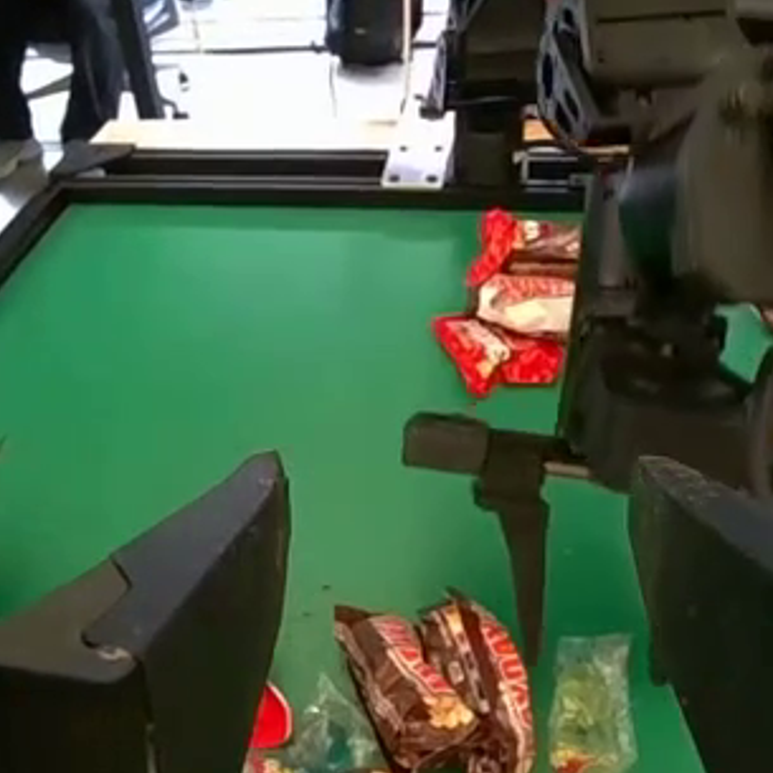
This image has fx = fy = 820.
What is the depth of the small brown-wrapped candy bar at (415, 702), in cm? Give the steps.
Real span: about 6.6 cm
Opposite edges: (375, 614), (442, 759)
Span in pixels = sqrt((442 - 375)^2 + (759 - 614)^2) = 160 px
Depth = focal length * real span / span in pixels = 820 * 6.6 / 160 = 33.8 cm
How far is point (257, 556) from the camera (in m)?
0.088
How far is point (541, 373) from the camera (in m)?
0.491
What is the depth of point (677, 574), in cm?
9.1
